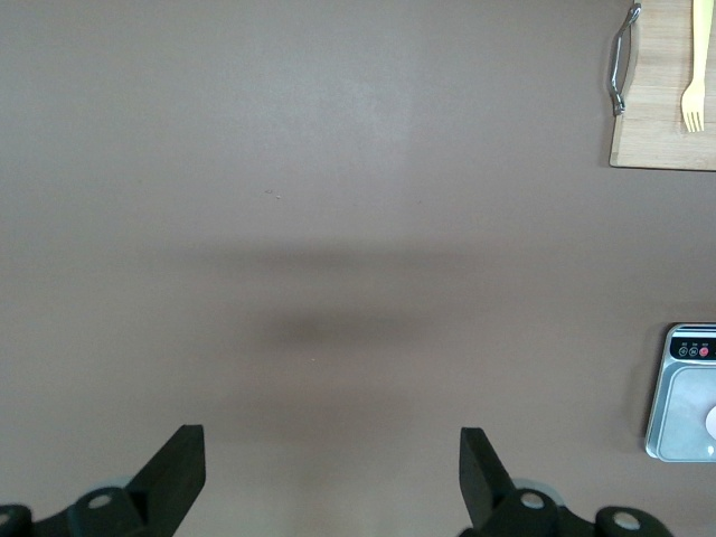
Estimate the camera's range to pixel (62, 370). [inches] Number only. 22.1
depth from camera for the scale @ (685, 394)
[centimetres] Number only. 57.8
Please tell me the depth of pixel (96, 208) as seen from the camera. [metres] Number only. 0.516
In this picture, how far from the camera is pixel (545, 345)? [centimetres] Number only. 58.4
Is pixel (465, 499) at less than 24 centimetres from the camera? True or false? True.
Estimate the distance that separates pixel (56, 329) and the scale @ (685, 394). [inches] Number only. 32.7
